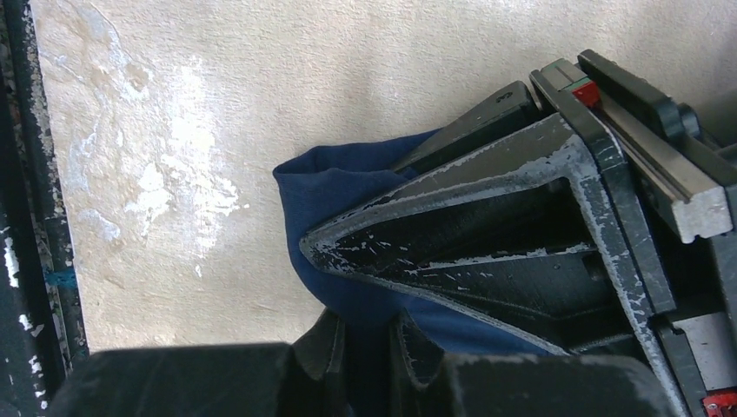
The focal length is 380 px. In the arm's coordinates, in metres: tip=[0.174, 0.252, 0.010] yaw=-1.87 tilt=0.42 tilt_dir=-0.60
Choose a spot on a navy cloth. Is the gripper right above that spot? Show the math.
Navy cloth: at (331, 178)
Going straight down, the gripper lands at: (366, 294)
Offset right in the picture ~ -0.013 m
Offset up in the picture ~ 0.055 m
Picture right, in the arm's axes = (cos(yaw), sin(yaw)) = (cos(-1.87), sin(-1.87)) = (-0.295, -0.956)
Picture up, in the arm's axes = (-sin(yaw), cos(yaw)) = (0.956, -0.295)
Move = offset right * picture right + offset up * picture up = -0.013 * (-0.295, -0.956) + 0.055 * (0.956, -0.295) = (0.056, -0.004) m
Goal = tip + move = (0.174, 0.252) + (0.056, -0.004) = (0.230, 0.248) m
Length of the move = sqrt(0.056**2 + (-0.004)**2) = 0.056 m
Lined up (within 0.02 m)? 0.056 >= 0.02, so no
